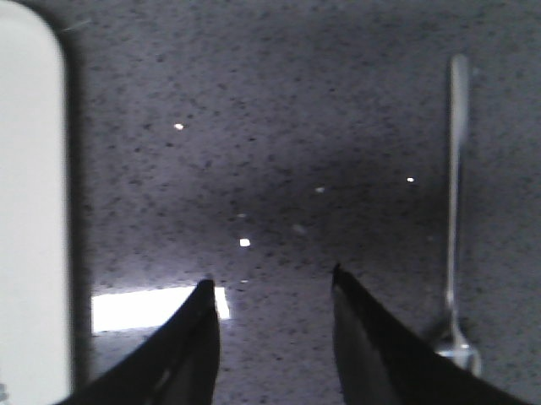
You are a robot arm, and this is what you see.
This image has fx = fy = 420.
Estimate how much forward motion is left before the fingertips draw even with the tray near 30,212.
=> About 8.8 cm
How far left/right must the TCP travel to sit in line with the tray near 30,212?
=> Left: 11.9 cm
Advance the TCP 24 cm along its approach direction: would it remain short of the silver spoon near 455,186?
=> No
Compute the lateral displacement of the silver spoon near 455,186 from the center of the fingertips.
=> Right: 9.3 cm
